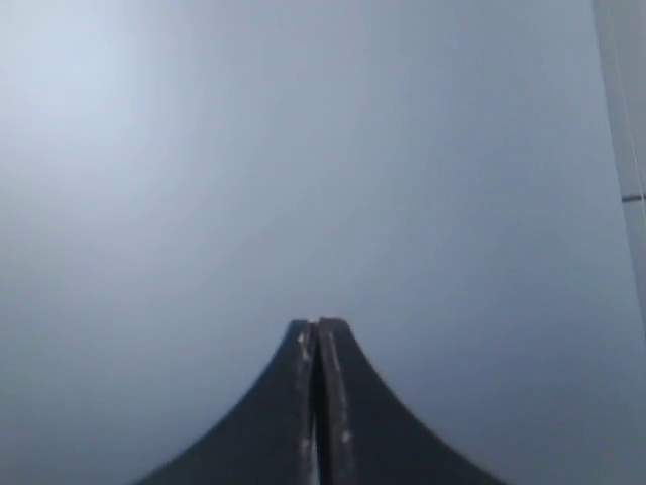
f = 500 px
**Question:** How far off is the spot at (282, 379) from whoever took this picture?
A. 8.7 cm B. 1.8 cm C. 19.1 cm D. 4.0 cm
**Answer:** A

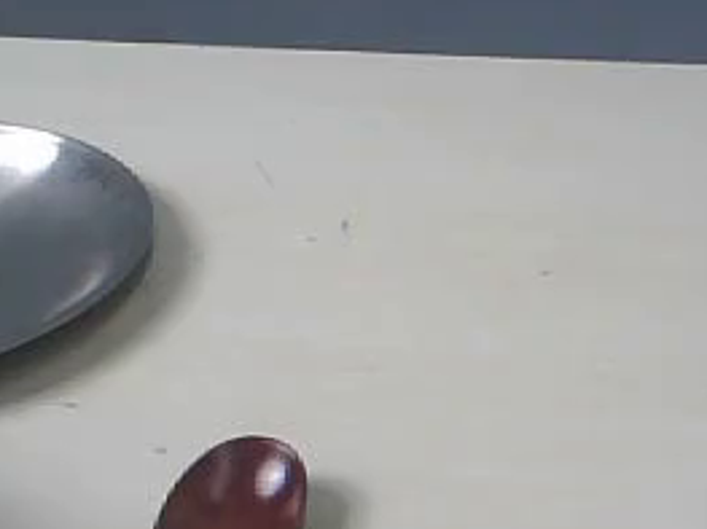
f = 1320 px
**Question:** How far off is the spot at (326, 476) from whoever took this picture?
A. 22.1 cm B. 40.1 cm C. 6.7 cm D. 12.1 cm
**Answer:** B

